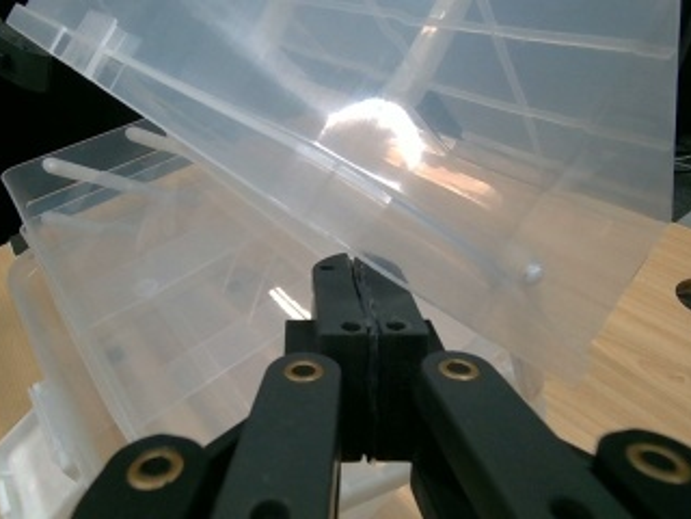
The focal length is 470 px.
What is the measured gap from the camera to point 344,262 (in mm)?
111

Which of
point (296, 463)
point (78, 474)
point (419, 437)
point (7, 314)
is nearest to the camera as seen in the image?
point (296, 463)

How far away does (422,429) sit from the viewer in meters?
0.075

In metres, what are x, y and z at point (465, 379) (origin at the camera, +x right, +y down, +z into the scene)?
(0.017, 0.017, 0.069)

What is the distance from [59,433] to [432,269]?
0.713 feet

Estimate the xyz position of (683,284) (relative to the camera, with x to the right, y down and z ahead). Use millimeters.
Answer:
(283, 21, 414)

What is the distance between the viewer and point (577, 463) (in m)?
0.053

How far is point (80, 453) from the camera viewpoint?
0.694 ft

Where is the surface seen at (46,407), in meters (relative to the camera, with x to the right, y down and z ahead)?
(-0.155, 0.077, 0.230)

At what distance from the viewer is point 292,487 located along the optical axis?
4.9 centimetres

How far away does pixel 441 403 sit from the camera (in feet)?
0.210

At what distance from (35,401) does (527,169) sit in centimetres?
25.9

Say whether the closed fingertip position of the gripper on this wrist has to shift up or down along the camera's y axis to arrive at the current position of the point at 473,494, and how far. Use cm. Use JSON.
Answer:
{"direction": "down", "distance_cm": 1.8}

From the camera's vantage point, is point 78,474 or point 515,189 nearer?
point 515,189

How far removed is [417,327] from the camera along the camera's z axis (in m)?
0.081

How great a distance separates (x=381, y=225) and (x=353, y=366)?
0.098 ft

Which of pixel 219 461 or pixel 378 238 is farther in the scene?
pixel 378 238

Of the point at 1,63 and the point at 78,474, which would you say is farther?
the point at 1,63

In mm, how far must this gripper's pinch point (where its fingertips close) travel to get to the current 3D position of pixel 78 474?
184

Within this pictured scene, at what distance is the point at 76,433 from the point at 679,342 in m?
0.407

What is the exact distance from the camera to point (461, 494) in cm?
6.2

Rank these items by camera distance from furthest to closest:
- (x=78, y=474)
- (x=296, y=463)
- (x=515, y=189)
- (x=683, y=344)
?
1. (x=683, y=344)
2. (x=78, y=474)
3. (x=515, y=189)
4. (x=296, y=463)

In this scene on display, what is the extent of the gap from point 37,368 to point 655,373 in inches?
18.93

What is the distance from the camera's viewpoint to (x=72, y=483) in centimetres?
21.7

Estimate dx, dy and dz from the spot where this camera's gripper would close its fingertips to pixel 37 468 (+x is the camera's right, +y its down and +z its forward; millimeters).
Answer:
(-165, 103, 124)

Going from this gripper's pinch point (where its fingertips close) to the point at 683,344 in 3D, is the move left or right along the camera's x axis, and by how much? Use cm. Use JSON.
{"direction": "right", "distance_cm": 24.8}

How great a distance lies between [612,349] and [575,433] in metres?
0.085
